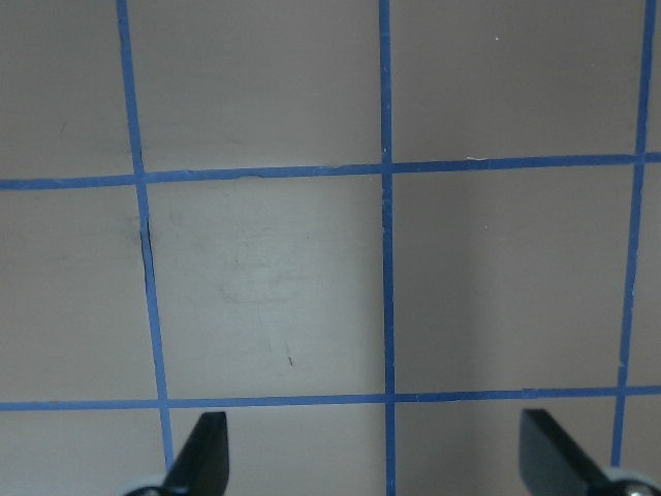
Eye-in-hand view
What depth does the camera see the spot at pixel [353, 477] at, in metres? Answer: about 0.518 m
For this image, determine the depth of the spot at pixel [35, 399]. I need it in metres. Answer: about 0.509 m
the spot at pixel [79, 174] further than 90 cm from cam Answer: nope
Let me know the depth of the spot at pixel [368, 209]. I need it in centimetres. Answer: about 46.8 cm
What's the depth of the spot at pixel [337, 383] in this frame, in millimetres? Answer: about 500 mm
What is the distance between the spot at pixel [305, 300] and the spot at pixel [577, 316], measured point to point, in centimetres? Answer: about 27.6 cm
